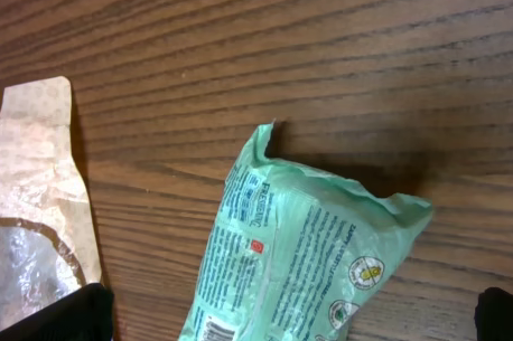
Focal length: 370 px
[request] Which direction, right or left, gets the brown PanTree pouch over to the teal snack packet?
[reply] Right.
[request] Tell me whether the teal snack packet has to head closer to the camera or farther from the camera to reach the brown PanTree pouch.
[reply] Farther.
